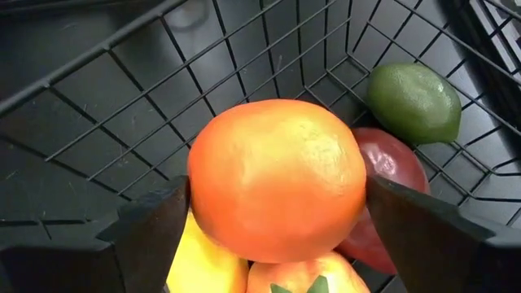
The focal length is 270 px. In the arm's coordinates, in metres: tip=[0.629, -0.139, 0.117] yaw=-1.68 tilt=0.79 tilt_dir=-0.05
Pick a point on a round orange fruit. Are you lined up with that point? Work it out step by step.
Round orange fruit: pixel (277, 179)
Going straight down, the gripper lands at: (284, 191)
Error right in the picture ≈ -0.004 m
Error up in the picture ≈ -0.004 m
Picture right, in the arm's axes = (cos(yaw), sin(yaw)) = (cos(-1.68), sin(-1.68)) = (-0.109, -0.994)
Picture up, in the arm's axes = (-sin(yaw), cos(yaw)) = (0.994, -0.109)
Move = error right · picture right + error up · picture up = -0.004 · (-0.109, -0.994) + (-0.004) · (0.994, -0.109) = (-0.004, 0.004) m
New position = tip + move = (0.629, -0.139) + (-0.004, 0.004) = (0.625, -0.135) m
Length of the move = √((-0.004)² + 0.004²) = 0.006 m
Lined up (within 0.02 m)? 0.006 < 0.02, so yes
